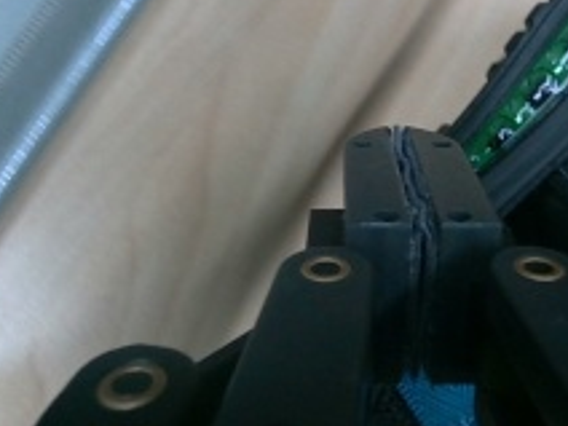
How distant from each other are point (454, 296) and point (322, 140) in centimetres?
11.6

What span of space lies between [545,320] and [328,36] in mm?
152

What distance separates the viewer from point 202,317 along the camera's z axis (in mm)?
198

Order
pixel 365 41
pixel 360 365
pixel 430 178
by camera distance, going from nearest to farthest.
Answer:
pixel 360 365 < pixel 430 178 < pixel 365 41

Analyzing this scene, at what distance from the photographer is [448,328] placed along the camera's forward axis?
90mm

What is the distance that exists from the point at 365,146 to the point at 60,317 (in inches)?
4.88

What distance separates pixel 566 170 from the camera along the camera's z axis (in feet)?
0.40

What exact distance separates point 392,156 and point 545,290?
0.05 metres

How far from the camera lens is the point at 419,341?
92 millimetres

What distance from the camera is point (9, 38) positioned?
0.20 meters

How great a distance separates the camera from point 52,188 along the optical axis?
20.1 cm

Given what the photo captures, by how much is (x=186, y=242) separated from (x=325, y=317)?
0.13 metres

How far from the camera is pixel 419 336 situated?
9.2cm

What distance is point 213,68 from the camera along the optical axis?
20.0 cm

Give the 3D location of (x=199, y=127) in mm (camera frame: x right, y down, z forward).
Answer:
(-28, -29, 199)

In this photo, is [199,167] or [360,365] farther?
[199,167]

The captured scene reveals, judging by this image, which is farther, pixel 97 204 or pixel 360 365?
pixel 97 204

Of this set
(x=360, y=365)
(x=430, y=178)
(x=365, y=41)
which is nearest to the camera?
(x=360, y=365)

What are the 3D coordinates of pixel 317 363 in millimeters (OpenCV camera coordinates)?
(4, 16, 64)

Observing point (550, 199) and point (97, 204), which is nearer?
point (550, 199)

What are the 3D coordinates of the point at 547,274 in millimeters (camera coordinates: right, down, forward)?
(37, 9, 78)

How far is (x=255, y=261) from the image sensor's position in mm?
197

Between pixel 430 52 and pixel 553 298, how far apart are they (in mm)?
143
